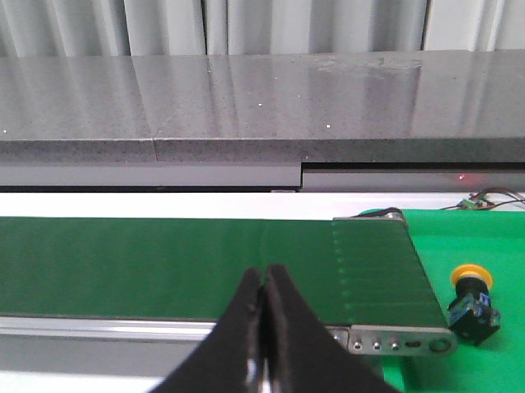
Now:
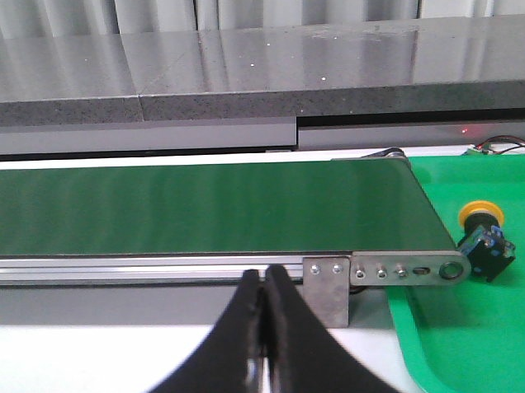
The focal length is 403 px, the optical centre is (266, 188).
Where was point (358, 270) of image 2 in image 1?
[356, 342]
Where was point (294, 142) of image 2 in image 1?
[298, 184]
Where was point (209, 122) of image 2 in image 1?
[218, 163]
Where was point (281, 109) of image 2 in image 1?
[287, 155]
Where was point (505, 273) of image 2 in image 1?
[492, 338]
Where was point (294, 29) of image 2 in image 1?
[301, 58]
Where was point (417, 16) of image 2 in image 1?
[421, 48]
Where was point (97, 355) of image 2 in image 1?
out of view
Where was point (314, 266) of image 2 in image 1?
hidden
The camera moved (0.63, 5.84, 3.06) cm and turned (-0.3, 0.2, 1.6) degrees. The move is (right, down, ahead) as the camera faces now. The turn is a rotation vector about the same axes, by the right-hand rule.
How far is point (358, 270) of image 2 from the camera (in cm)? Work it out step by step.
In image 1: (356, 342)
Lens distortion: small
Without the rotation = (356, 342) rotated by (0.3, -0.2, -1.6) degrees = (359, 337)
Parallax in y = 337 - 270 = 67 px
Pixels from centre = 337 - 188 = 149 px
Depth = (focal length × move down - pixels from centre × move ahead) / parallax = (403 × 5.84 - 149 × 3.06) / 67 = (2353.52 - 455.94) / 67 = 1897.58 / 67 = 28.3 cm
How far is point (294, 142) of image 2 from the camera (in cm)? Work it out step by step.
In image 1: (298, 184)
Lens distortion: small
Without the rotation = (298, 184) rotated by (0.3, -0.2, -1.6) degrees = (296, 181)
Parallax in y = 181 - 142 = 39 px
Pixels from centre = 181 - 188 = -7 px
Depth = (focal length × move down - pixels from centre × move ahead) / parallax = (403 × 5.84 - (-7) × 3.06) / 39 = (2353.52 - (-21.42)) / 39 = 2374.94 / 39 = 60.9 cm
